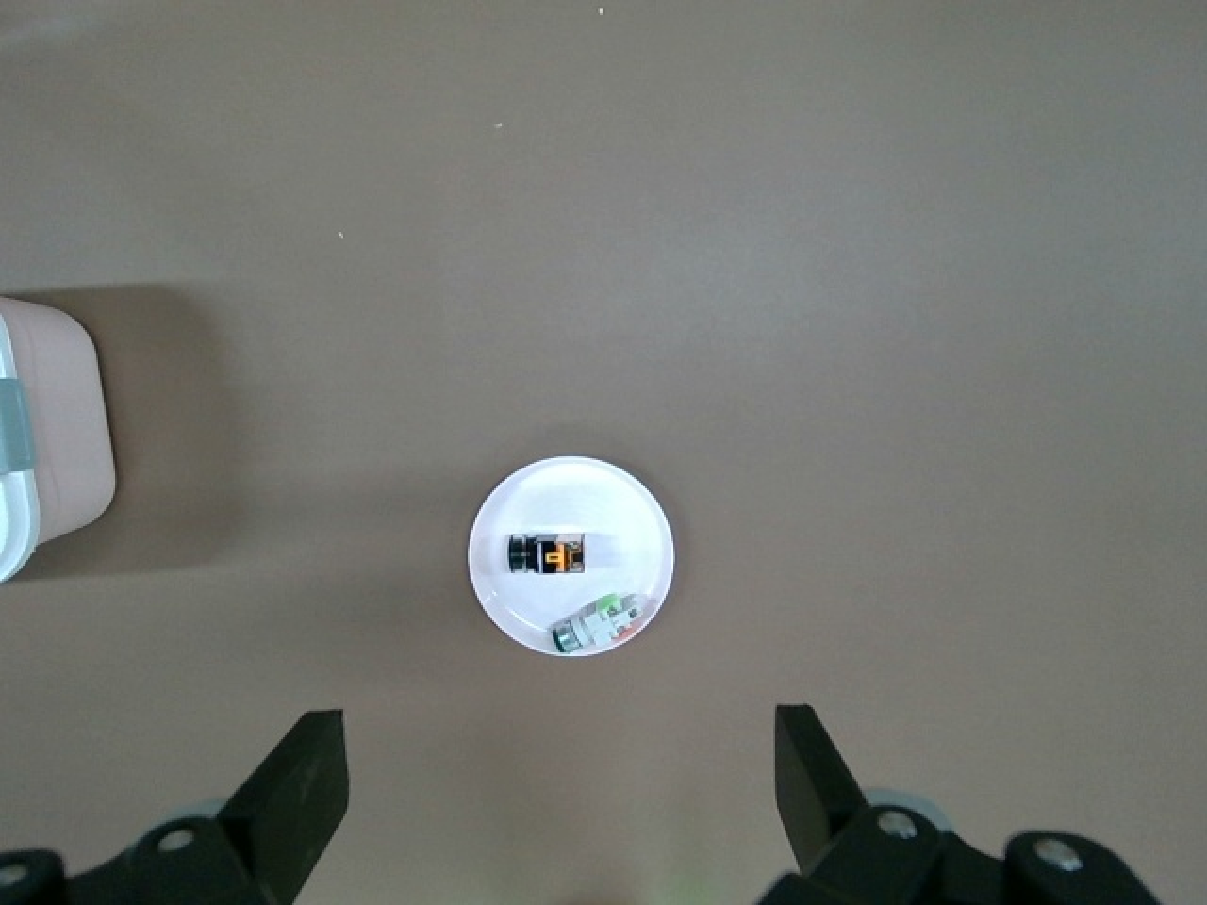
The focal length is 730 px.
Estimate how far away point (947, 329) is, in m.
0.655
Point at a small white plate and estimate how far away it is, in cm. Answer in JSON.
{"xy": [502, 585], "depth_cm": 67.1}
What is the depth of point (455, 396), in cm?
65.7
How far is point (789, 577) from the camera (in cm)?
67.9
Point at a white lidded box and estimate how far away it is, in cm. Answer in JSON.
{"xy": [49, 434], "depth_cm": 54.7}
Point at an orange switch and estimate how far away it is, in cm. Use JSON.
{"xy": [549, 553], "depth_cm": 64.8}
